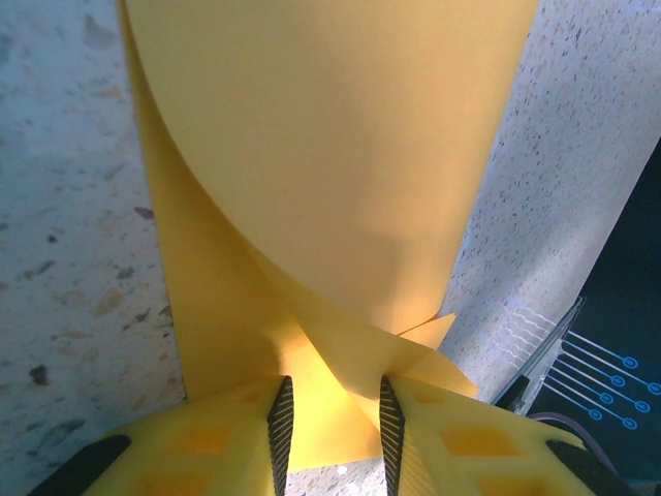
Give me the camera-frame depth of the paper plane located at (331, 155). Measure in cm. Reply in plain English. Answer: Measured from the camera, the paper plane located at (331, 155) is 7.5 centimetres away.
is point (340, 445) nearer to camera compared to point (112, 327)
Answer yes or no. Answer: no
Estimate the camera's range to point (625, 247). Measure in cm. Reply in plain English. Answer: The depth of point (625, 247) is 53.6 centimetres.
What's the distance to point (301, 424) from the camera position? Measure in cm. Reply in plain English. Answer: The camera depth at point (301, 424) is 11.1 centimetres.
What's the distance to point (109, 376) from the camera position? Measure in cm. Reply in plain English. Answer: Point (109, 376) sits 6.1 centimetres from the camera.
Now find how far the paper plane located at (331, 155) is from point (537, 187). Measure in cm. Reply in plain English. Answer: Point (537, 187) and the paper plane located at (331, 155) sit about 13.9 centimetres from each other.
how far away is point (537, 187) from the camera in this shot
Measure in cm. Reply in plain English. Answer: As far as I can tell, point (537, 187) is 17.8 centimetres from the camera.
